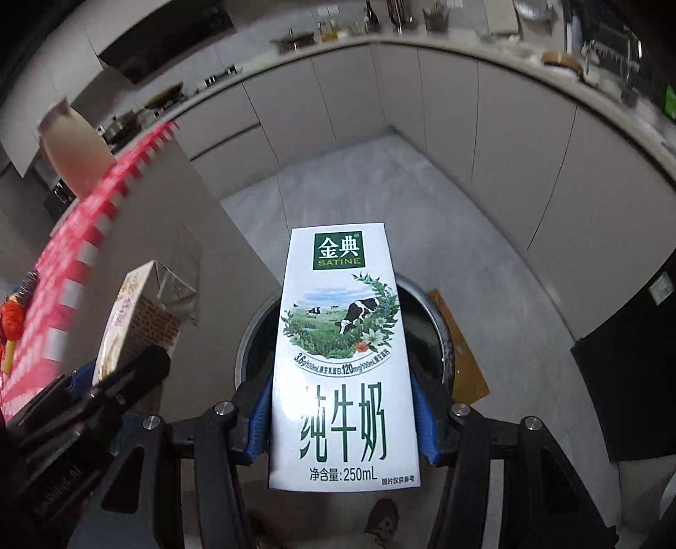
Question: Looking at this photo, what's the depth of the point at <190, 214>? Tell me briefly.
Answer: 48.3 cm or so.

Question: Less than 20 cm from the camera: is that where the point at <351, 475> is?
Answer: yes

Question: Measure the point at <351, 475> to the point at <394, 229>, straight line. Tell me briefly.
Answer: Straight line: 122.4 cm.

Question: What depth would a depth sensor at the camera report for the point at <394, 229>? Tell me briefly.
Answer: Estimated at 121.4 cm.

Question: What distance separates the point at <364, 474> from the camera? Tell me briefly.
Answer: Approximately 7.4 cm.

Question: Give me the range from the camera to the point at <353, 111>. Tell me briefly.
Answer: It's about 147.7 cm away.

Question: What distance is there between the point at <353, 111> and the point at <190, 214>? Tell me briefly.
Answer: ~151.7 cm

